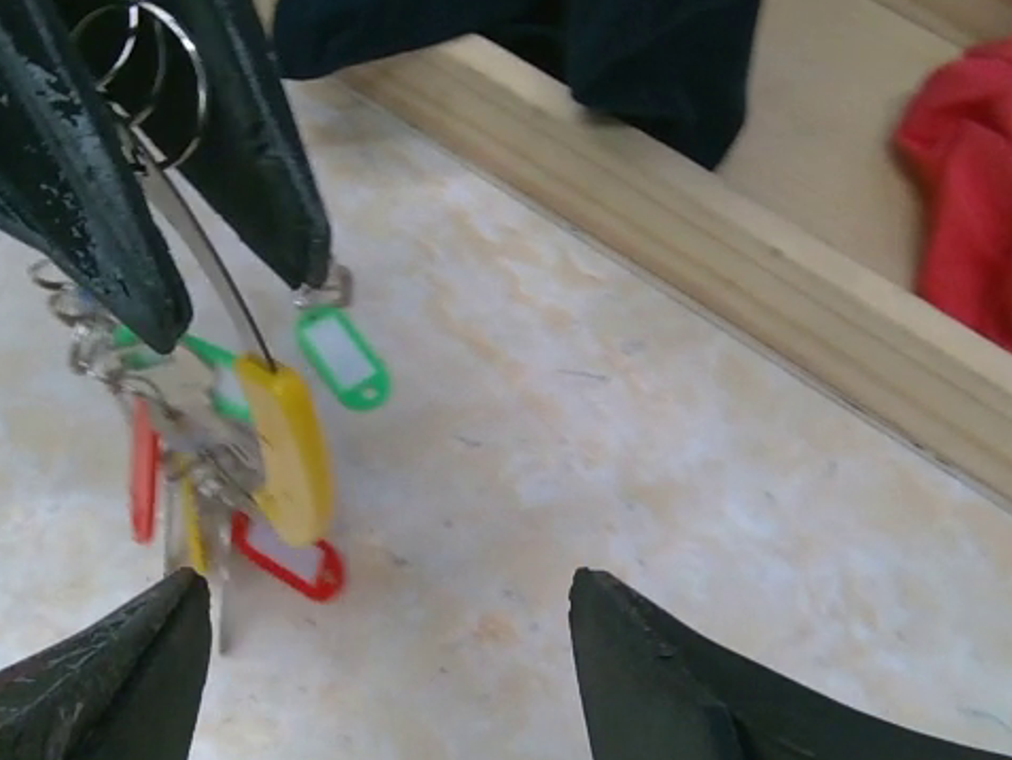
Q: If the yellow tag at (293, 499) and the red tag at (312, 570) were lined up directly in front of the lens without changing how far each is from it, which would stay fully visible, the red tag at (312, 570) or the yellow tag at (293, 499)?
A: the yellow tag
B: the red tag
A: A
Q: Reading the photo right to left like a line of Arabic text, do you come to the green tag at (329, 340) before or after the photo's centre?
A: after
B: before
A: A
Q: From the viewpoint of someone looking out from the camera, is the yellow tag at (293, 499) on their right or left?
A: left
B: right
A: A
